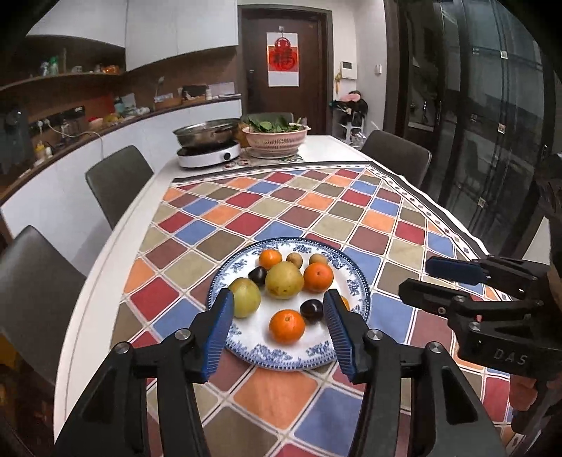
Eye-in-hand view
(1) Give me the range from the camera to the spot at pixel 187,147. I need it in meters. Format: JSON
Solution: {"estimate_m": 0.682}
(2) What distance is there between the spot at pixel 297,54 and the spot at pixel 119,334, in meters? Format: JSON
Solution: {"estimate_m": 2.590}
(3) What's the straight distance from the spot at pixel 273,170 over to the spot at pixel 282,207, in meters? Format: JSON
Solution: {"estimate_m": 0.240}
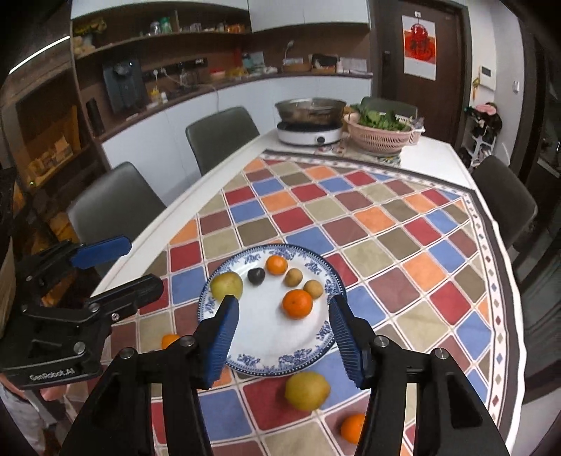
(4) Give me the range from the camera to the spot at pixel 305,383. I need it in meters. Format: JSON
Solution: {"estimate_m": 0.190}
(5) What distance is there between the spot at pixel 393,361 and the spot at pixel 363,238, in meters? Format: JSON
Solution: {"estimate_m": 0.339}
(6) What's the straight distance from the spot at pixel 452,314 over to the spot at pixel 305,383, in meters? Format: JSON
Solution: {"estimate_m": 0.252}
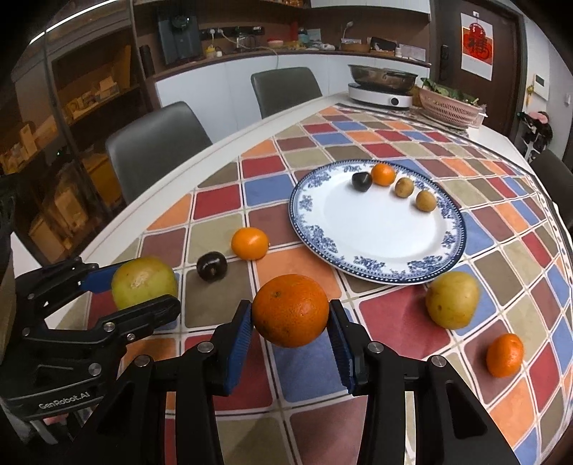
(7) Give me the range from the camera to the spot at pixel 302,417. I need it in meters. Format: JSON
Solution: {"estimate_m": 0.121}
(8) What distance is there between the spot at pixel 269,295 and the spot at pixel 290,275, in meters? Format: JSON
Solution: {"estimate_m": 0.016}
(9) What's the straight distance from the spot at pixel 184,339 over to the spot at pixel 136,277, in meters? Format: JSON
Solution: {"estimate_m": 0.085}
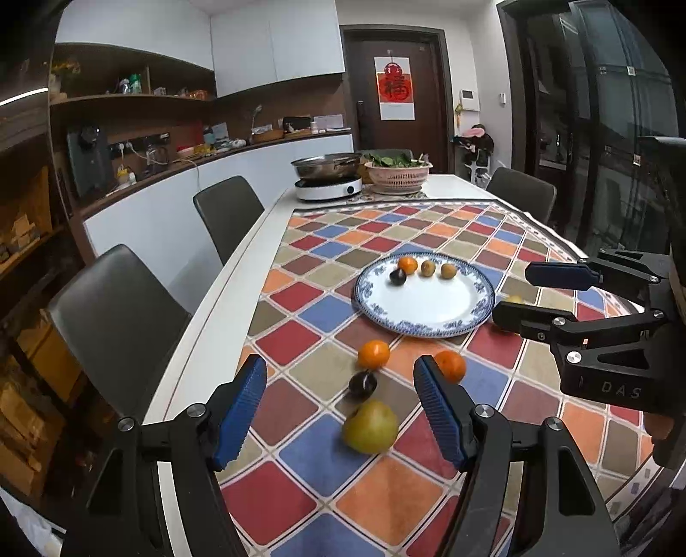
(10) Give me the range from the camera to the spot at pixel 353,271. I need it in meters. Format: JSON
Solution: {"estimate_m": 0.472}
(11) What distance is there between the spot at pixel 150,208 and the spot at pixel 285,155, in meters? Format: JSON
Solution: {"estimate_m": 1.266}
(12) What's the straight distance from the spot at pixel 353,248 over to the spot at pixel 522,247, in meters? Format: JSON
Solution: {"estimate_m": 0.395}
